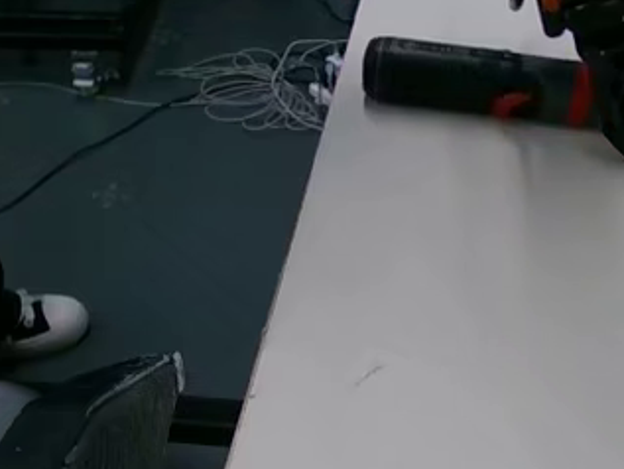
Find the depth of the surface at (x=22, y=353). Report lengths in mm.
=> Somewhere near 1168mm.
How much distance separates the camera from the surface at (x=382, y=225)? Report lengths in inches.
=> 14.1in, roughly.
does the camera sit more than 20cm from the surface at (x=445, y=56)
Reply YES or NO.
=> YES.
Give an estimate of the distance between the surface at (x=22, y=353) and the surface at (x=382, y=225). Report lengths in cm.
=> It comes to 94.9cm.
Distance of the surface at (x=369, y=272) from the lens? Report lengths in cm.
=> Roughly 33.3cm from the viewpoint.
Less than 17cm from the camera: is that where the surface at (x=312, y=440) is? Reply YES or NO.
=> NO.
